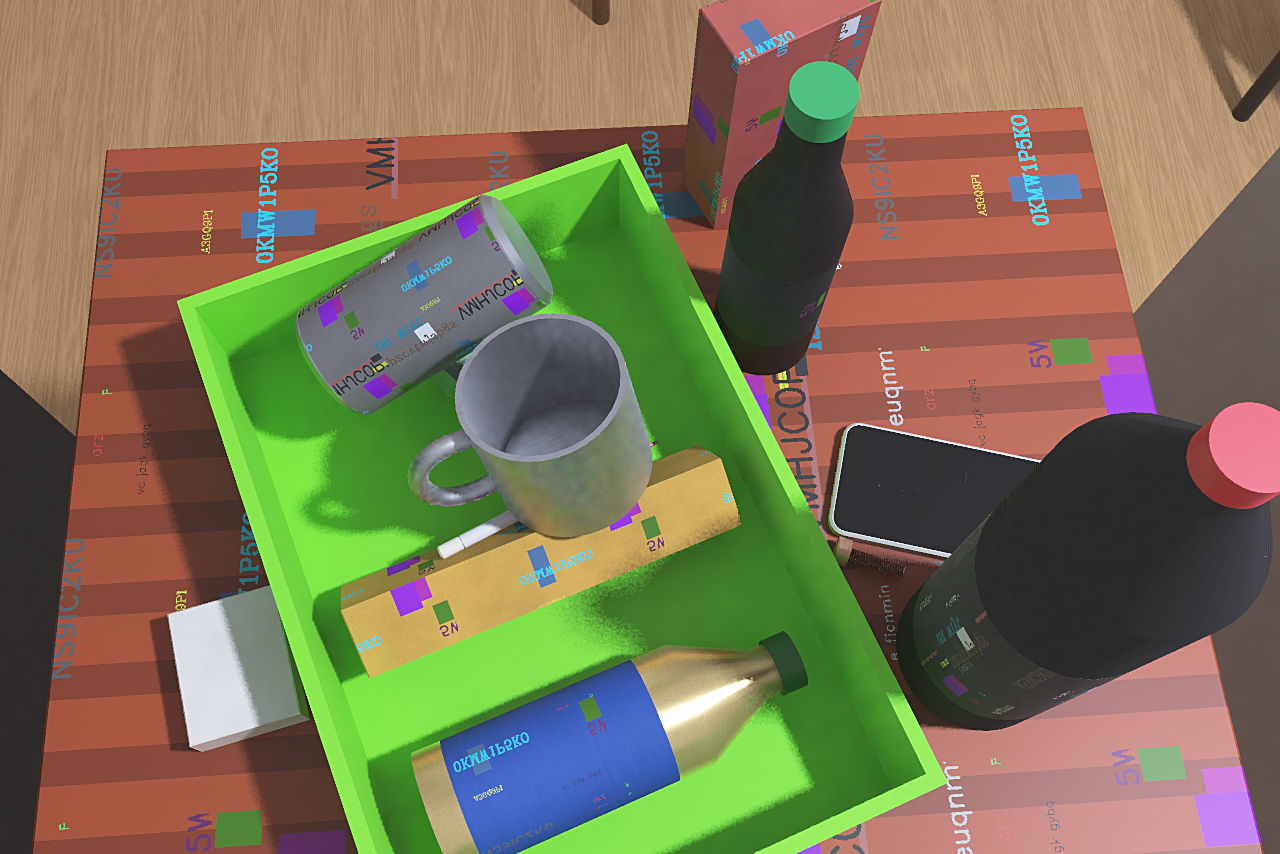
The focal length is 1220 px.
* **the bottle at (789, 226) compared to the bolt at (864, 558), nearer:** The bottle.
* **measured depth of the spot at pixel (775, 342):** 682 mm.
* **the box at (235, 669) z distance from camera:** 631 mm.
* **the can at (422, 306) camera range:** 608 mm.
